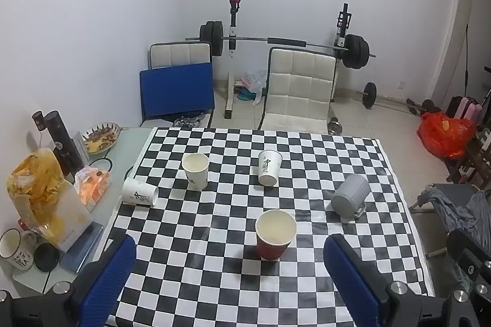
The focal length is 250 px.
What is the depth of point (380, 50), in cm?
212.7
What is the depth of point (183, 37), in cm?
221.1
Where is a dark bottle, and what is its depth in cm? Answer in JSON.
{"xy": [62, 141], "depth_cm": 60.9}
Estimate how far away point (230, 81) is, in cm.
239.1
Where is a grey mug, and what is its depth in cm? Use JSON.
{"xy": [350, 195], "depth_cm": 59.3}
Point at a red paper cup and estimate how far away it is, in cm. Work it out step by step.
Pixel: (275, 232)
Edges: (256, 235), (296, 235)
Apparent size = 296 − 256 = 40 px
True size ≈ 8.3 cm
Depth = focal length × true size / apparent size = 250 × 8.3 / 40 = 51.9 cm
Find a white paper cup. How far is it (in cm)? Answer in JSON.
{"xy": [140, 192], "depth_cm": 63.3}
